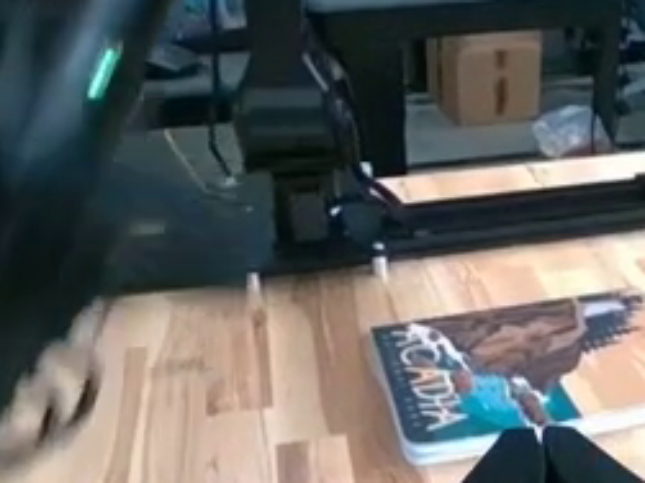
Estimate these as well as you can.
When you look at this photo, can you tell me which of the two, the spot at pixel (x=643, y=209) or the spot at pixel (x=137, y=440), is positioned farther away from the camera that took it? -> spot at pixel (x=643, y=209)
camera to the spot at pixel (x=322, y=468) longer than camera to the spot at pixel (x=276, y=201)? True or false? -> false
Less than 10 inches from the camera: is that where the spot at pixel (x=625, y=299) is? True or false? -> false
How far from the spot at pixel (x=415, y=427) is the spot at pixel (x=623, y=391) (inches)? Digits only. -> 5
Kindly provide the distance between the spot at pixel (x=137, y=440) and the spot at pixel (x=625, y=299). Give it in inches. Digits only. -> 14
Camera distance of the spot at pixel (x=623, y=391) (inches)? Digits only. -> 20
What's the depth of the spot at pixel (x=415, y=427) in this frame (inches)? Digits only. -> 20
